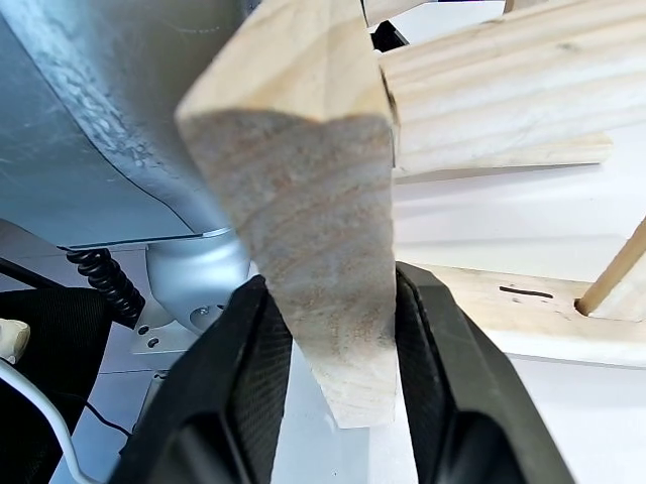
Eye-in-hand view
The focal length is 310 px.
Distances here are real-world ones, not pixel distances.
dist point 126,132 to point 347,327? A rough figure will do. around 11 cm
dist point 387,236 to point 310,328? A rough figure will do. around 3 cm
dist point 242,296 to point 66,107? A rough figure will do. around 10 cm
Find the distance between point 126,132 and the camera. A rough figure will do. around 12 cm
